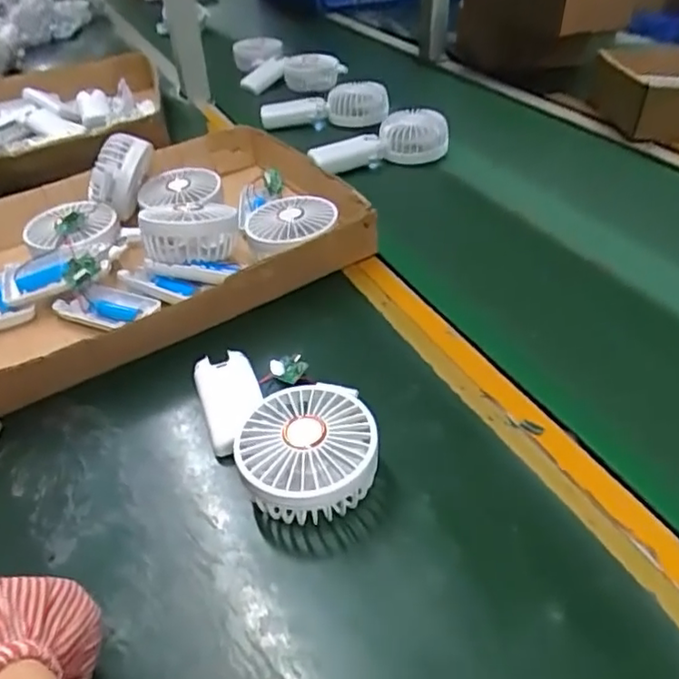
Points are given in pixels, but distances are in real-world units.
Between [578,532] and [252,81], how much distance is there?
1.01m

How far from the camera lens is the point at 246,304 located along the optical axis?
52.7 cm

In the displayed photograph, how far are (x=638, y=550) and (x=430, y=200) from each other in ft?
1.76

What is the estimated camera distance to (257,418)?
0.39 m

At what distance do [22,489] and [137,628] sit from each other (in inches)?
5.46

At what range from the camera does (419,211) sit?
0.79m

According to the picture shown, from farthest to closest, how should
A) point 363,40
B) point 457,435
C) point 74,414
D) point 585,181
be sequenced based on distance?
point 363,40 → point 585,181 → point 74,414 → point 457,435

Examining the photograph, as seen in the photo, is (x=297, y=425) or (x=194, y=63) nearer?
(x=297, y=425)

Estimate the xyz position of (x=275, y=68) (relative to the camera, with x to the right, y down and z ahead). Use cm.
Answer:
(-11.1, -46.9, 105.2)

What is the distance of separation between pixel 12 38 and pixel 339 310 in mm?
1128

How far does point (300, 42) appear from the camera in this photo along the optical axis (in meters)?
1.15

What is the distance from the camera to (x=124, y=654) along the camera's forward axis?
323mm

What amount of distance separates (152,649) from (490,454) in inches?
9.10

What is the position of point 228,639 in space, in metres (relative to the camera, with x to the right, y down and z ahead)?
(-0.059, 0.160, 0.324)

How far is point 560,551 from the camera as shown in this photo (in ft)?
1.13

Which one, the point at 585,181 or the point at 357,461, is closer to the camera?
the point at 357,461

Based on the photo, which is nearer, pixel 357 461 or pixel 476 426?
pixel 357 461

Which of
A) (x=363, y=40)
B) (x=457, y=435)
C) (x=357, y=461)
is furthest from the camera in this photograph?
(x=363, y=40)

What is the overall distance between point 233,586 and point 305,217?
13.54 inches

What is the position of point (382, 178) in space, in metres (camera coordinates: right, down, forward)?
(0.055, -0.206, 0.775)

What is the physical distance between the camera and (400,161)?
0.79m

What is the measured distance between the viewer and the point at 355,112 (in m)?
0.90

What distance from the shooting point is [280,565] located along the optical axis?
0.36 metres
